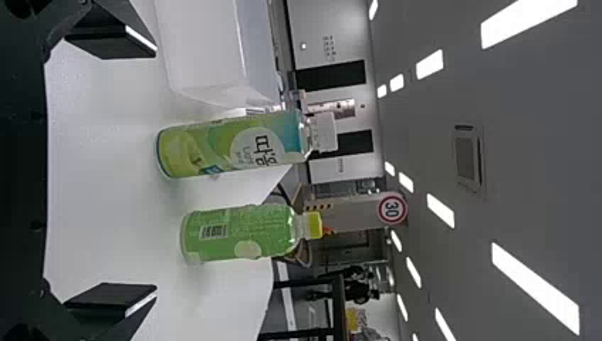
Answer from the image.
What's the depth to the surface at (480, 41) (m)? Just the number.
3.39
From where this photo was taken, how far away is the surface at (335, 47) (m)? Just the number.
10.63
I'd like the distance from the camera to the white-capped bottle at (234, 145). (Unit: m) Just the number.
0.33
